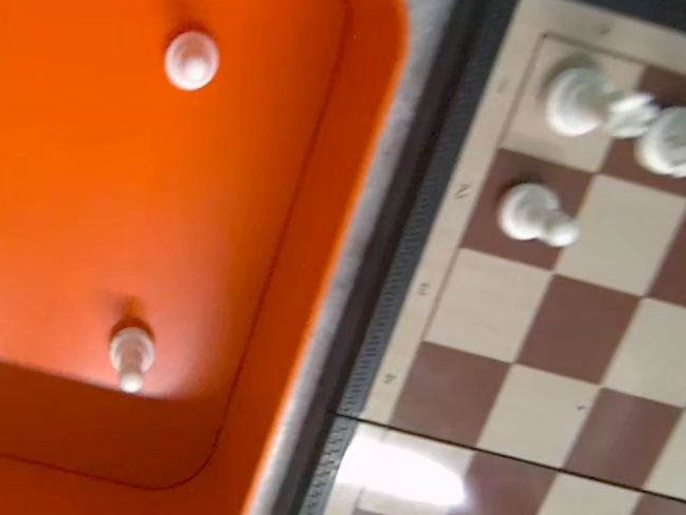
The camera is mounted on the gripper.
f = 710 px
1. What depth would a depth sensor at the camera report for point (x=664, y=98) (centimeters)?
I'd say 24.2 cm.
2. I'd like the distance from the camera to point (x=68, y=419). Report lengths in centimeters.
I'd estimate 23.9 cm.
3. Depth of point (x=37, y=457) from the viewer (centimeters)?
Maybe 24.1 cm.
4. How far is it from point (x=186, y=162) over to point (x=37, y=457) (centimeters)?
Just about 11.5 cm.
